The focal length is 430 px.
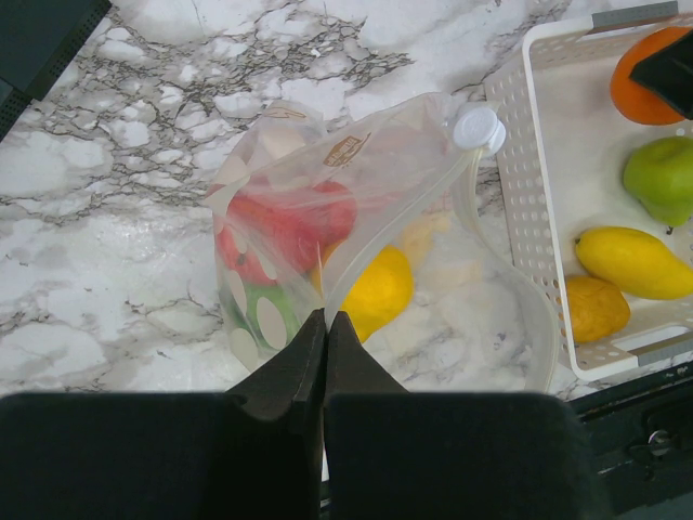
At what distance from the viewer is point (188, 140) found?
36.8cm

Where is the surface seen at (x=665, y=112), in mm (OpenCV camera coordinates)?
(269, -131, 358)

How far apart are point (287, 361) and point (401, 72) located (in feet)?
1.199

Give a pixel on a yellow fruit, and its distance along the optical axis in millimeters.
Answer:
[381, 291], 291 millimeters

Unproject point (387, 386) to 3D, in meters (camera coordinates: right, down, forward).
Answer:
(0.007, 0.023, 0.082)

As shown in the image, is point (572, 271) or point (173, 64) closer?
point (173, 64)

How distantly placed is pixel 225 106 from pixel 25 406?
1.246 feet

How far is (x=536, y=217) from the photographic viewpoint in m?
0.369

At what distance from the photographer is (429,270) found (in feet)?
1.372

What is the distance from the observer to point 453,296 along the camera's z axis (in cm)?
42.5

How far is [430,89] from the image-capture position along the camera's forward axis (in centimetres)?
40.1

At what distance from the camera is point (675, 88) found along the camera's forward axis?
0.306 metres

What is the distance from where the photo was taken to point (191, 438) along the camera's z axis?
0.031 m

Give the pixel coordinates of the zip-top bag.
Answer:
[417,173]

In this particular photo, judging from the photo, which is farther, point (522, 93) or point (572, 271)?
point (572, 271)

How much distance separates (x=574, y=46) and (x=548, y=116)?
0.069 meters

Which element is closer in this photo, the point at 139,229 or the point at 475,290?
the point at 139,229

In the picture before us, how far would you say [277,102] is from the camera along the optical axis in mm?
377

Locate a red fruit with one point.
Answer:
[298,216]

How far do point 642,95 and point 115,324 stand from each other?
19.60 inches
